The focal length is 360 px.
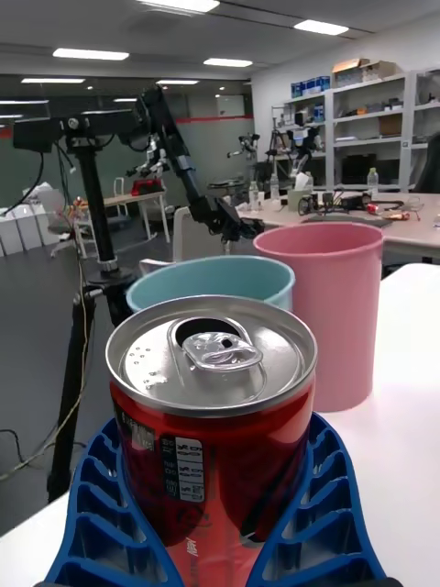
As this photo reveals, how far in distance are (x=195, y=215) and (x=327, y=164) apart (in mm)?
7343

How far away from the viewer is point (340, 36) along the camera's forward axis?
20.014 ft

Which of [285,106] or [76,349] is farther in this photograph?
[285,106]

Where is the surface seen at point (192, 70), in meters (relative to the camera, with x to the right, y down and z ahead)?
(-0.488, -4.288, 6.801)

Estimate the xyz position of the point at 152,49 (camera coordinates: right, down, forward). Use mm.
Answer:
(-1078, -4026, 5829)

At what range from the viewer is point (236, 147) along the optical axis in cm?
762.8

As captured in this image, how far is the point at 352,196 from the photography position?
2201mm

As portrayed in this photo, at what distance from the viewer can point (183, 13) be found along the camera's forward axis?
15.376ft

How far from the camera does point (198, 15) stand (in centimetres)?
479.4

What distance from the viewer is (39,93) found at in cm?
621.7

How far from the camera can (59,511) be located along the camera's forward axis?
0.388 meters

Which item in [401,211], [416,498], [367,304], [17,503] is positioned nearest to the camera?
[416,498]

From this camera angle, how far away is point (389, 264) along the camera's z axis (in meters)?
3.156

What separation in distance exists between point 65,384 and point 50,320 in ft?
9.331

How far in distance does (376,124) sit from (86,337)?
7277 mm

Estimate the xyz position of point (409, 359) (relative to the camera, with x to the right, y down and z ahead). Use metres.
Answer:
(0.300, 0.100, 0.562)

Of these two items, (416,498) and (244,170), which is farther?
(244,170)

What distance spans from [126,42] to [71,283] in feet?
12.837

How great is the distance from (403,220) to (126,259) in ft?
11.580

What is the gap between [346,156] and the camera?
276.88 inches

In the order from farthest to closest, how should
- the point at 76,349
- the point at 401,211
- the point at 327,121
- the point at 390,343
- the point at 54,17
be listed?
the point at 327,121
the point at 54,17
the point at 401,211
the point at 76,349
the point at 390,343

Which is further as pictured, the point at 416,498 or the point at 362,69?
the point at 362,69

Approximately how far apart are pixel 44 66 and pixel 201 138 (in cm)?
293.6
